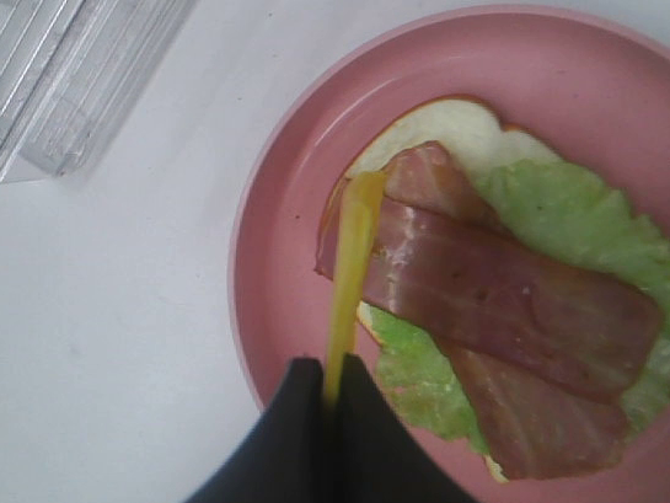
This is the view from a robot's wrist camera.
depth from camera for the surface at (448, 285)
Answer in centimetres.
22.8
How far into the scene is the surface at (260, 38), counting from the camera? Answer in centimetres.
26.5
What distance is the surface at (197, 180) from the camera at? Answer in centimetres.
27.6
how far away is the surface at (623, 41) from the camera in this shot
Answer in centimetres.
21.8
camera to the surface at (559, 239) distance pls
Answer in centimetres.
22.2
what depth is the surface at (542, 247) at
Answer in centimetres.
22.4
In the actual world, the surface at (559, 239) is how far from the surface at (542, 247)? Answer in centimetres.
0.7
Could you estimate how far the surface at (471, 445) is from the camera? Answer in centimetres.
23.6
